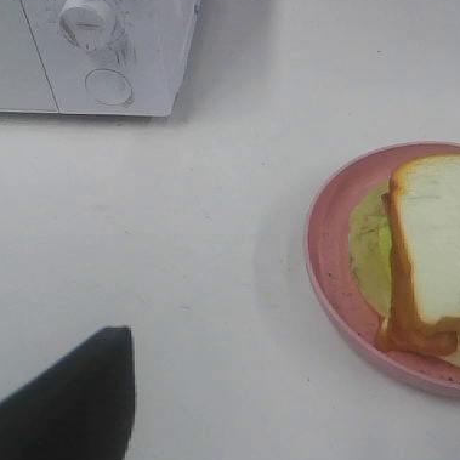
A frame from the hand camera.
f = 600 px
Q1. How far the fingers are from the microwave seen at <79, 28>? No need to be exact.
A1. 387 millimetres, roughly.

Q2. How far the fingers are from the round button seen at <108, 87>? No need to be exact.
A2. 426 millimetres, roughly.

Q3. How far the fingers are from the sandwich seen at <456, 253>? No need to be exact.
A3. 276 millimetres, roughly.

